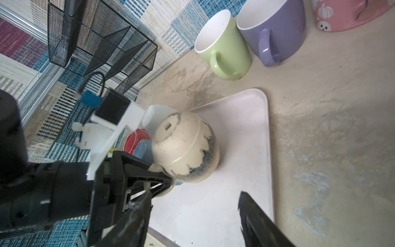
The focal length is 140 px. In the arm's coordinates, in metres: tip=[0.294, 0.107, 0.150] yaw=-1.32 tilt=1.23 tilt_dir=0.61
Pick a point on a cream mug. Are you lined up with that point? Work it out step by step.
Cream mug: at (186, 147)
Going straight down, the gripper lands at: (271, 214)
Error right in the image ≈ -0.055 m
Error up in the image ≈ 0.069 m
Image right, in the arm's axes = (cos(yaw), sin(yaw)) = (cos(-1.32), sin(-1.32)) = (0.248, -0.969)
Image up, in the arm's axes = (-sin(yaw), cos(yaw)) = (0.969, 0.248)
Move = error right · image right + error up · image up = -0.055 · (0.248, -0.969) + 0.069 · (0.969, 0.248) = (0.053, 0.070) m
New position = tip + move = (0.294, 0.107) + (0.053, 0.070) = (0.347, 0.177) m
Distance to move = √(0.053² + 0.070²) = 0.088 m
Lined up (within 0.02 m)? 0.088 ≥ 0.02, so no
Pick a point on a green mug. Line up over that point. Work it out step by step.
Green mug: at (224, 48)
Going straight down, the gripper lands at: (271, 214)
Error right in the image ≈ 0.018 m (as if seen from straight overhead; perspective puts the point's pixel left of the landing spot)
Error up in the image ≈ 0.228 m
Image right, in the arm's axes = (cos(yaw), sin(yaw)) = (cos(-1.32), sin(-1.32)) = (0.248, -0.969)
Image up, in the arm's axes = (-sin(yaw), cos(yaw)) = (0.969, 0.248)
Move = error right · image right + error up · image up = 0.018 · (0.248, -0.969) + 0.228 · (0.969, 0.248) = (0.225, 0.039) m
New position = tip + move = (0.294, 0.107) + (0.225, 0.039) = (0.519, 0.146) m
Distance to move = √(0.225² + 0.039²) = 0.228 m
Lined up already (within 0.02 m)? 0.228 ≥ 0.02, so no
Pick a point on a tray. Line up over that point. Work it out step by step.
Tray: at (246, 128)
Going straight down, the gripper lands at: (271, 214)
Error right in the image ≈ -0.006 m
Error up in the image ≈ 0.121 m
Image right, in the arm's axes = (cos(yaw), sin(yaw)) = (cos(-1.32), sin(-1.32)) = (0.248, -0.969)
Image up, in the arm's axes = (-sin(yaw), cos(yaw)) = (0.969, 0.248)
Move = error right · image right + error up · image up = -0.006 · (0.248, -0.969) + 0.121 · (0.969, 0.248) = (0.116, 0.036) m
New position = tip + move = (0.294, 0.107) + (0.116, 0.036) = (0.410, 0.143) m
Distance to move = √(0.116² + 0.036²) = 0.121 m
Lined up already (within 0.02 m)? 0.121 ≥ 0.02, so no
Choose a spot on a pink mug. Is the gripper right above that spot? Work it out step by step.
Pink mug: at (342, 15)
Going straight down, the gripper lands at: (271, 214)
Error right in the image ≈ 0.158 m
Error up in the image ≈ 0.195 m
Image right, in the arm's axes = (cos(yaw), sin(yaw)) = (cos(-1.32), sin(-1.32)) = (0.248, -0.969)
Image up, in the arm's axes = (-sin(yaw), cos(yaw)) = (0.969, 0.248)
Move = error right · image right + error up · image up = 0.158 · (0.248, -0.969) + 0.195 · (0.969, 0.248) = (0.228, -0.105) m
New position = tip + move = (0.294, 0.107) + (0.228, -0.105) = (0.522, 0.002) m
Distance to move = √(0.228² + (-0.105)²) = 0.251 m
Lined up (within 0.02 m)? 0.251 ≥ 0.02, so no
